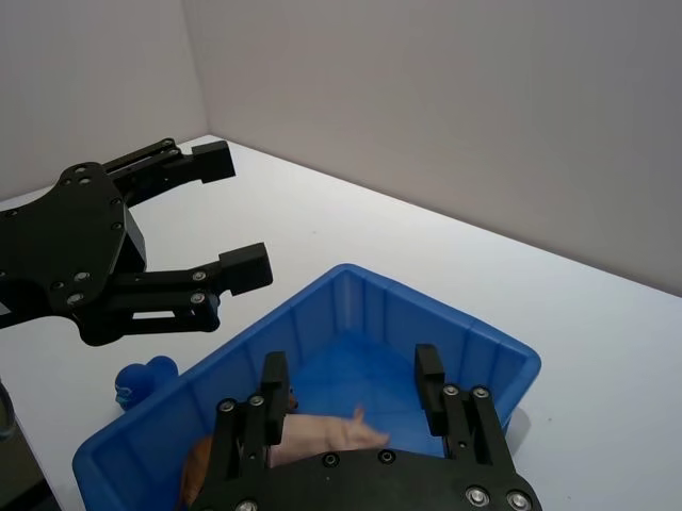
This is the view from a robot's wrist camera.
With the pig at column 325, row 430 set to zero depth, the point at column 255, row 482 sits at -17.3 cm.
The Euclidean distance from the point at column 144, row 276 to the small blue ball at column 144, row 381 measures 19.4 cm.
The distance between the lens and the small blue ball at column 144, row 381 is 31.6 cm.
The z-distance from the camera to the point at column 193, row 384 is 27.4 cm.
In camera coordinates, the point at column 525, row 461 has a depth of 29.0 cm.
